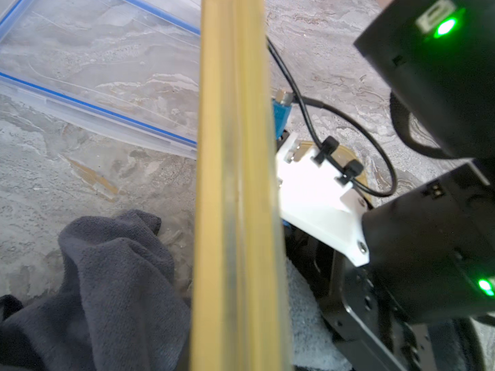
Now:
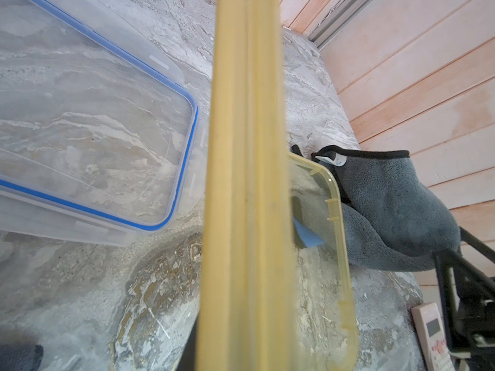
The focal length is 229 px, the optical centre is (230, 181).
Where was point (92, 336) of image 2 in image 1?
[188, 221]
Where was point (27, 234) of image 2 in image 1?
[142, 152]
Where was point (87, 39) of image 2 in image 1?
[161, 20]
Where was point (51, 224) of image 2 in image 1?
[155, 147]
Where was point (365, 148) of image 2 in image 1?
hidden
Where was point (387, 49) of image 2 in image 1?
out of view
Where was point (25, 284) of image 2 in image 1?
[145, 182]
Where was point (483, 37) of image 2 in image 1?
out of view
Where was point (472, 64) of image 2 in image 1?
out of view
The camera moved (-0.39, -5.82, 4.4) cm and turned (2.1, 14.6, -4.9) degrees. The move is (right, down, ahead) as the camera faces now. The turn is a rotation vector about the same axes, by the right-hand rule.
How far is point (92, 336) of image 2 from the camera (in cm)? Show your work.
Match in image 1: (188, 221)
Lens distortion: small, but non-square pixels can throw off triangulation
Depth by eye ≈ 14.7 cm
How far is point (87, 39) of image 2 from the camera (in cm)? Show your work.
Match in image 1: (161, 20)
Lens distortion: small, but non-square pixels can throw off triangulation
Depth by eye ≈ 20.7 cm
